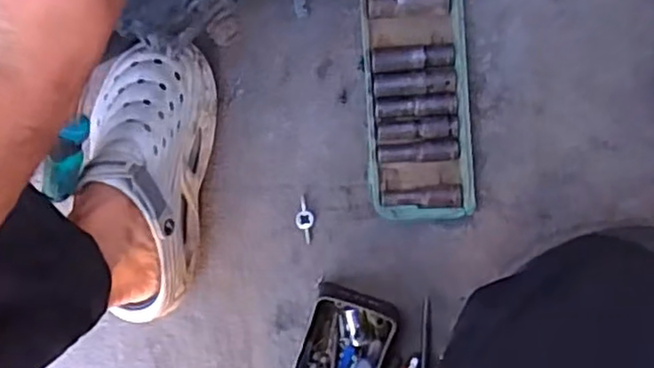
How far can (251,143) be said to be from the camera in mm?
682

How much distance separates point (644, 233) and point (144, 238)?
452 mm

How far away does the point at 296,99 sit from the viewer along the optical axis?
67.1 centimetres

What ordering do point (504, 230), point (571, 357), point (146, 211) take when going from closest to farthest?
point (571, 357) < point (146, 211) < point (504, 230)

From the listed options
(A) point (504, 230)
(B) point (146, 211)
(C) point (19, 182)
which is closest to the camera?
(C) point (19, 182)

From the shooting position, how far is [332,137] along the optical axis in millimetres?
672

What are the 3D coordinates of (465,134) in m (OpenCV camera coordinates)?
(0.134, -0.049, 0.638)

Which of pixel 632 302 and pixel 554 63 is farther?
pixel 554 63

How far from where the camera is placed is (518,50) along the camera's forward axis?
0.64m

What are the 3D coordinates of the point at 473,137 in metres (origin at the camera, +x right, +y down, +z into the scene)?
(0.147, -0.048, 0.661)

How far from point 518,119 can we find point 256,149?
0.876 feet

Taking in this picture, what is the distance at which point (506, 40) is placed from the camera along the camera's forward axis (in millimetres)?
643

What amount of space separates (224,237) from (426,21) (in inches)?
12.06

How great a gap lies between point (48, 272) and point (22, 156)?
224mm

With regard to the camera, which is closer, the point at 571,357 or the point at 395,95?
the point at 571,357

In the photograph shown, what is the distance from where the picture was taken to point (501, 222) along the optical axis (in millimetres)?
675

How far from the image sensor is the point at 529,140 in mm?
649

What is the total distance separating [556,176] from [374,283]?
0.21 m

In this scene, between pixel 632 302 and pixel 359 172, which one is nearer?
pixel 632 302

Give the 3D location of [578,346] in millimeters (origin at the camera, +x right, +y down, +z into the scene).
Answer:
(160, 103, 428)

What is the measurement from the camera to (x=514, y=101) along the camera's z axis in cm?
64.7

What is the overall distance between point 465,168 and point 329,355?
0.24m

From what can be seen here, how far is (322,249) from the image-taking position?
27.17 inches
